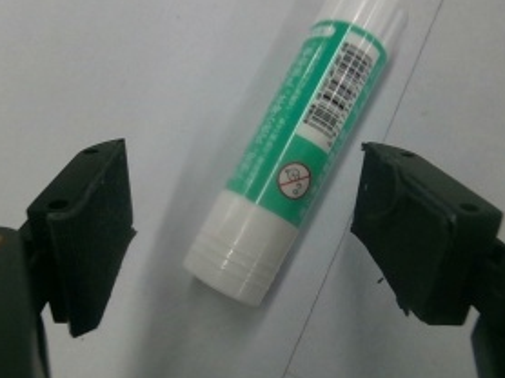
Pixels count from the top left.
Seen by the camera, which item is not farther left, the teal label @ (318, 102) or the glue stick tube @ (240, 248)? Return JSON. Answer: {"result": "the teal label"}
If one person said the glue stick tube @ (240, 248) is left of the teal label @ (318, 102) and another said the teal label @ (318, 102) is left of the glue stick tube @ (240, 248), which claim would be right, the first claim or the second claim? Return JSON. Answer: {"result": "the first claim"}
